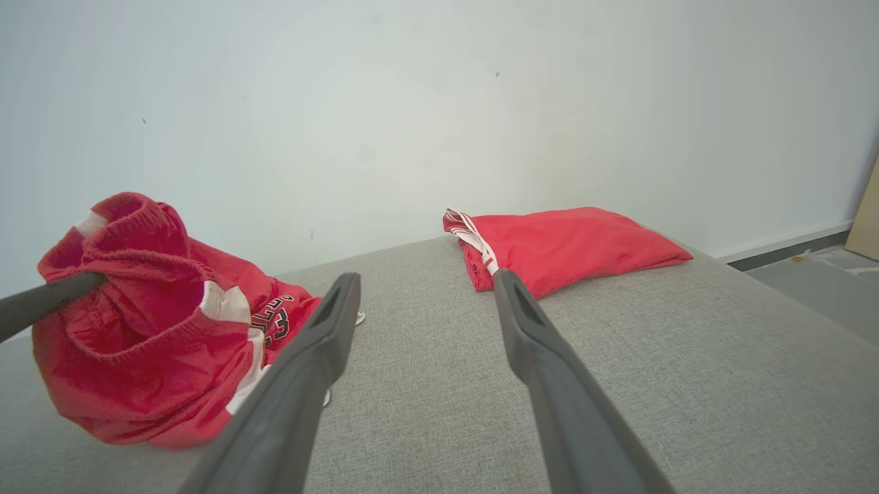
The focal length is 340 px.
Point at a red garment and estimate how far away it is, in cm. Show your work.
Position in the image: (566, 245)
Edge pixels: (464, 253), (685, 250)
Size in the image = sqrt((685 - 464)**2 + (253 - 250)**2) = 221 px
True size ~ 22.1 cm
Depth = focal length * true size / size in the image = 340 * 22.1 / 221 = 34.0 cm
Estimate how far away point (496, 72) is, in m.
0.549
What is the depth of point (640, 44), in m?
0.555
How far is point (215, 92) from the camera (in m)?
0.506
